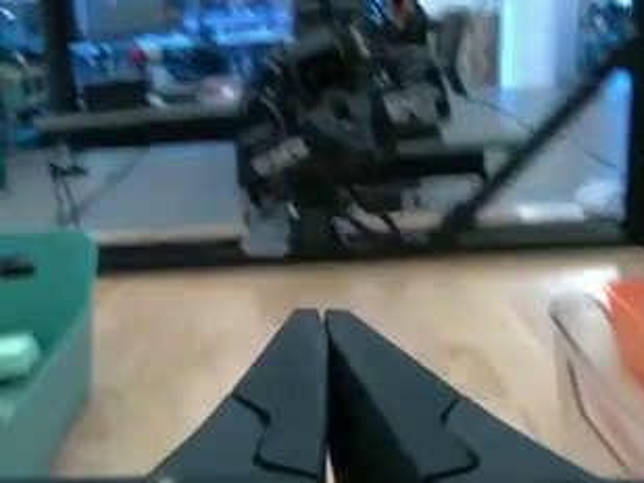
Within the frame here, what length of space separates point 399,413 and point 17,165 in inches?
198.43

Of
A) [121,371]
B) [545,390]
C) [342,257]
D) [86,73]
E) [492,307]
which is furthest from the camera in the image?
[86,73]

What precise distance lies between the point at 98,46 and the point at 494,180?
0.716m

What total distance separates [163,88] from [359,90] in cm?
67.2

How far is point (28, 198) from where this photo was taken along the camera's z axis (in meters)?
4.045

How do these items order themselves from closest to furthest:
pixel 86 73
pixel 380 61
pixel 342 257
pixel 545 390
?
pixel 545 390 < pixel 380 61 < pixel 342 257 < pixel 86 73

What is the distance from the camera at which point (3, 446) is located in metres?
0.348

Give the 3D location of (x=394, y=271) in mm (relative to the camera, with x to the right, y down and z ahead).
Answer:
(74, 31, 723)

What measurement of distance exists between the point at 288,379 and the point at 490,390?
17.44 inches

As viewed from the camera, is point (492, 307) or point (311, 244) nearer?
point (492, 307)

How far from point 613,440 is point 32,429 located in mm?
354

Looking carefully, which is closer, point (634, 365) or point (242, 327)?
point (634, 365)

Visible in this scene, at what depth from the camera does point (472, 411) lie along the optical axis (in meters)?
0.074

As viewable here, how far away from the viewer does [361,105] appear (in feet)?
1.853

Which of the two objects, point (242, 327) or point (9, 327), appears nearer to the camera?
point (9, 327)

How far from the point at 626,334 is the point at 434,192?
0.485 metres

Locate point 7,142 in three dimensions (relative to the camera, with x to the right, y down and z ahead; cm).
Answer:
(-218.2, -68.5, 445.1)

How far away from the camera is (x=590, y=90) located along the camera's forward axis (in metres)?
0.738

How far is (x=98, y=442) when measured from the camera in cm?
44.5

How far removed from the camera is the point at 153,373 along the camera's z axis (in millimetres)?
530

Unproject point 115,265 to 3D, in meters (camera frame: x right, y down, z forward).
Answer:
(-0.240, 0.028, 0.765)

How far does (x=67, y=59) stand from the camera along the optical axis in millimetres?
1077

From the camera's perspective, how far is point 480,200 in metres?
0.778
